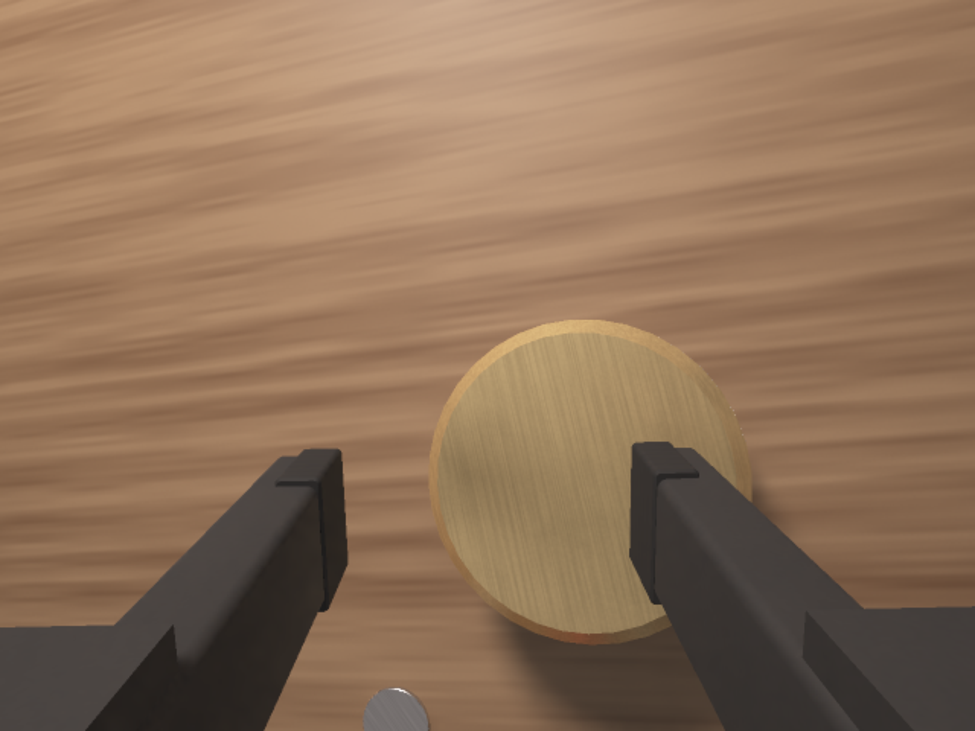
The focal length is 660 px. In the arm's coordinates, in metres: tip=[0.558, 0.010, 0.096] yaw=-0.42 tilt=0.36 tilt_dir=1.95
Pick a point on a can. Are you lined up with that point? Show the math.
Can: at (569, 471)
Spot straight below the gripper: (526, 484)
Error right in the image ≈ 0.011 m
Error up in the image ≈ 0.003 m
Image right, in the arm's axes = (cos(yaw), sin(yaw)) = (cos(-0.42), sin(-0.42)) = (0.913, -0.408)
Image up, in the arm's axes = (-sin(yaw), cos(yaw)) = (0.408, 0.913)
Move = error right * image right + error up * image up = 0.011 * (0.913, -0.408) + 0.003 * (0.408, 0.913) = (0.011, -0.002) m
Goal = tip + move = (0.558, 0.010) + (0.011, -0.002) = (0.569, 0.008) m
Distance to move = sqrt(0.011^2 + (-0.002)^2) = 0.011 m
Lined up (within 0.02 m)? 0.011 < 0.02, so yes
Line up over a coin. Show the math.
Coin: at (395, 711)
Spot straight below the gripper: (526, 484)
Error right in the image ≈ -0.052 m
Error up in the image ≈ -0.077 m
Image right, in the arm's axes = (cos(yaw), sin(yaw)) = (cos(-0.42), sin(-0.42)) = (0.913, -0.408)
Image up, in the arm's axes = (-sin(yaw), cos(yaw)) = (0.408, 0.913)
Move = error right * image right + error up * image up = -0.052 * (0.913, -0.408) + (-0.077) * (0.408, 0.913) = (-0.079, -0.049) m
Goal = tip + move = (0.558, 0.010) + (-0.079, -0.049) = (0.479, -0.039) m
Distance to move = sqrt((-0.079)^2 + (-0.049)^2) = 0.093 m
Lined up before moving (within 0.02 m)? 0.093 >= 0.02, so no
